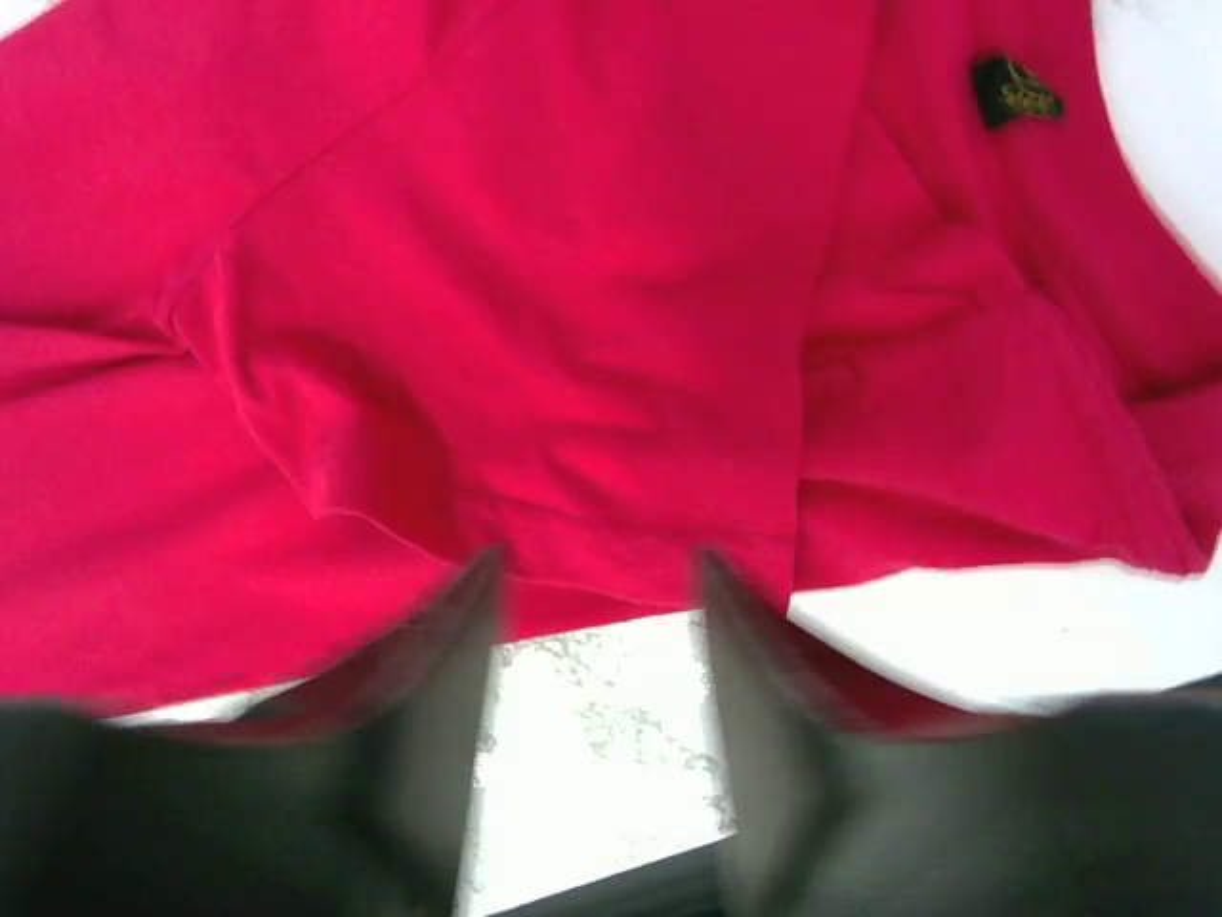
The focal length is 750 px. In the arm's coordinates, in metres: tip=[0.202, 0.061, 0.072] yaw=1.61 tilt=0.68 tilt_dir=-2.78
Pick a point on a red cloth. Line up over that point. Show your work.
Red cloth: pixel (384, 287)
Going straight down, the gripper lands at: (644, 499)
Gap right in the image ≈ -0.069 m
Gap up in the image ≈ 0.055 m
Image right, in the arm's axes = (cos(yaw), sin(yaw)) = (cos(1.61), sin(1.61)) = (-0.039, 0.999)
Image up, in the arm's axes = (-sin(yaw), cos(yaw)) = (-0.999, -0.039)
Move = gap right × image right + gap up × image up = -0.069 × (-0.039, 0.999) + 0.055 × (-0.999, -0.039) = (-0.052, -0.071) m
Target = tip + move = (0.202, 0.061) + (-0.052, -0.071) = (0.150, -0.010) m
Length of the move = √((-0.052)² + (-0.071)²) = 0.088 m
Lined up to begin with (within 0.02 m)? 0.088 ≥ 0.02, so no
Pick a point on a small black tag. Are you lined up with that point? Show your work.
Small black tag: pixel (1012, 94)
Going straight down, the gripper lands at: (644, 499)
Gap right in the image ≈ 0.080 m
Gap up in the image ≈ 0.095 m
Image right, in the arm's axes = (cos(yaw), sin(yaw)) = (cos(1.61), sin(1.61)) = (-0.039, 0.999)
Image up, in the arm's axes = (-sin(yaw), cos(yaw)) = (-0.999, -0.039)
Move = gap right × image right + gap up × image up = 0.080 × (-0.039, 0.999) + 0.095 × (-0.999, -0.039) = (-0.098, 0.076) m
Target = tip + move = (0.202, 0.061) + (-0.098, 0.076) = (0.104, 0.137) m
Length of the move = √((-0.098)² + 0.076²) = 0.124 m
Lined up (within 0.02 m)? 0.124 ≥ 0.02, so no
